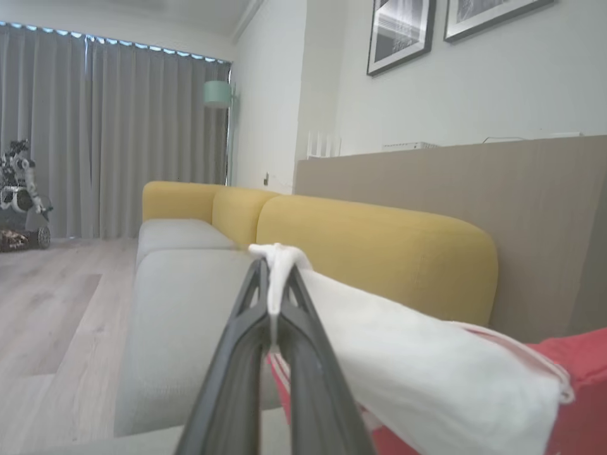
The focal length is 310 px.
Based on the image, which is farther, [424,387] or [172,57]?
[172,57]

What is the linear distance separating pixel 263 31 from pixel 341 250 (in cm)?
244.2

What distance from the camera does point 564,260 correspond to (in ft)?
2.44

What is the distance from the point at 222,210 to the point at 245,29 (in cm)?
204.9

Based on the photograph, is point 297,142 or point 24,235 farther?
point 24,235

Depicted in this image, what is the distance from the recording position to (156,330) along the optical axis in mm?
723

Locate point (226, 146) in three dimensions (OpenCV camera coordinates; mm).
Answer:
(-954, -1000, 3757)

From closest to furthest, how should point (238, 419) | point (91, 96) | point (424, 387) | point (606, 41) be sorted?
point (238, 419) → point (424, 387) → point (606, 41) → point (91, 96)

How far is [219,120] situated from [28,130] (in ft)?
6.45

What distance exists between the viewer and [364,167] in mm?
1402

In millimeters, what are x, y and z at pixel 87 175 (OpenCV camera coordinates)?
(-2314, -561, 3085)

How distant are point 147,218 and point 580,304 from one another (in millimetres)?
2844

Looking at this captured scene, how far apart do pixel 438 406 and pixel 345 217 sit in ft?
3.06

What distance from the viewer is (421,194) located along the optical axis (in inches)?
43.94

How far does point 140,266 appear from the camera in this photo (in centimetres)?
137.1

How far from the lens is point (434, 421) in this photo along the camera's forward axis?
10.1 cm

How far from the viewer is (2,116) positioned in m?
2.64

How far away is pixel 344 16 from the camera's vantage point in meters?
2.04

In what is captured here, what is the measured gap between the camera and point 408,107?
1.55 metres

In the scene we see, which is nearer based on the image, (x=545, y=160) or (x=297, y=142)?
(x=545, y=160)

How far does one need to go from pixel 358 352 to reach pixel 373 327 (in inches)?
0.42

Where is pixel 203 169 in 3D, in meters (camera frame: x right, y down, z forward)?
(-1.212, -0.702, 3.656)

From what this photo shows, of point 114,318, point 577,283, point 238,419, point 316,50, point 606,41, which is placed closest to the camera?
point 238,419
